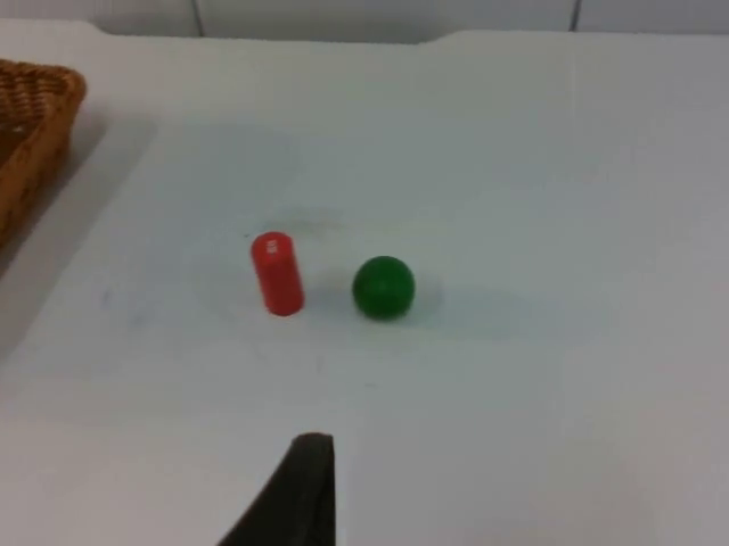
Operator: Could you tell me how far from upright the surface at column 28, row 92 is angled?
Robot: 16°
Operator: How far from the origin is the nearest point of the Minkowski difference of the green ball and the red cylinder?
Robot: 36 millimetres
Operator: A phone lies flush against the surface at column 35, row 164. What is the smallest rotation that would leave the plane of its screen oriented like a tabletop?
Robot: 67°
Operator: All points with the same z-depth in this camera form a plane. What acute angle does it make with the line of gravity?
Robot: 48°
